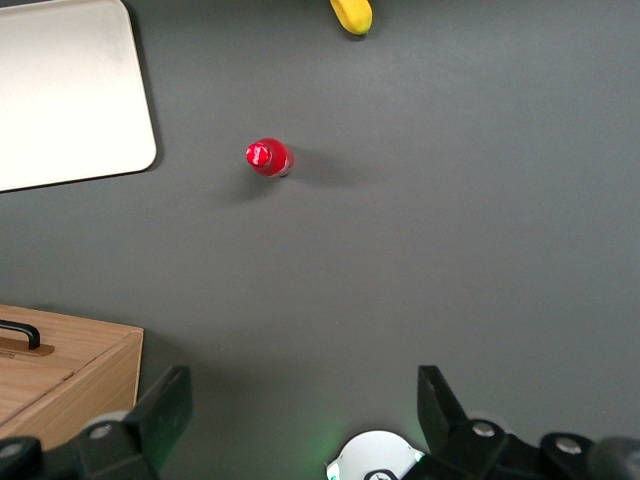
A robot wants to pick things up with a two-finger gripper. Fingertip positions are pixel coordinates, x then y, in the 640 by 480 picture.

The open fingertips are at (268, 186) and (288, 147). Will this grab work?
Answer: No

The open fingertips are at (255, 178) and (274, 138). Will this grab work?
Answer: Yes

